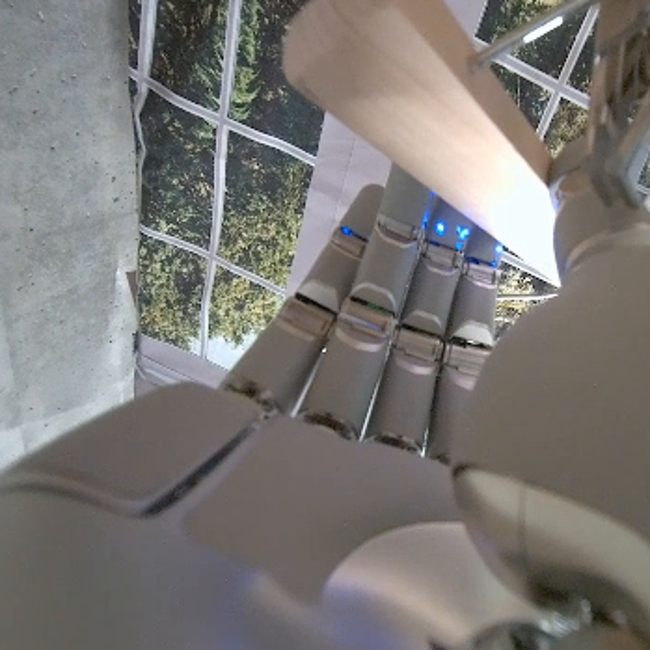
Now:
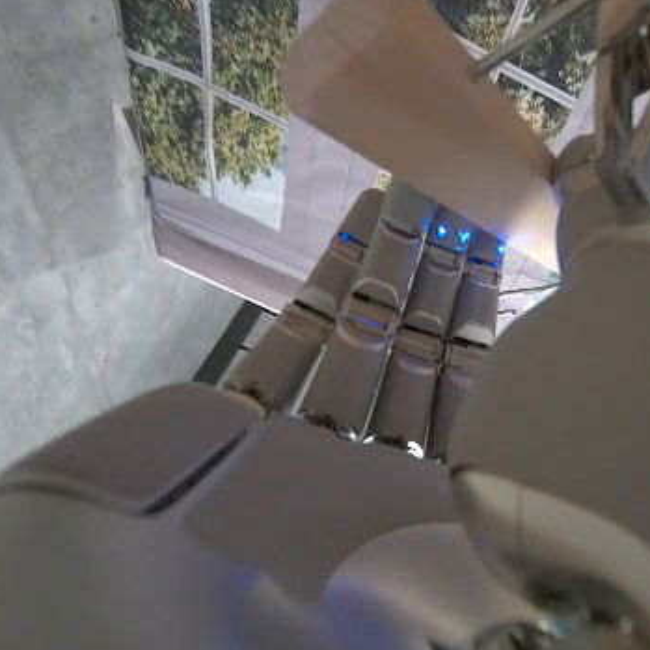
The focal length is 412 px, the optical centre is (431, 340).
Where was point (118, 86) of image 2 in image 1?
[127, 253]
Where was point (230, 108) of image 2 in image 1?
[230, 277]
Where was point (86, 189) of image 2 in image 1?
[72, 345]
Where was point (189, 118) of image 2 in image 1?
[189, 284]
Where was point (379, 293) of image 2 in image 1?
moved
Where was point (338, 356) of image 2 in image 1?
moved
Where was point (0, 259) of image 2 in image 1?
out of view
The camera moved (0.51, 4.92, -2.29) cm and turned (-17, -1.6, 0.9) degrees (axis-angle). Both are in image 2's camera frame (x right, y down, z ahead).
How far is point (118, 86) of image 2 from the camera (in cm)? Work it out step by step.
Same point in image 1: (127, 253)
Lens distortion: small, but non-square pixels can throw off triangulation
Depth ≈ 65.3 cm
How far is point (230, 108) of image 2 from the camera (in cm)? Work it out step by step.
Same point in image 1: (230, 277)
Lens distortion: small, but non-square pixels can throw off triangulation
Depth ≈ 60.9 cm
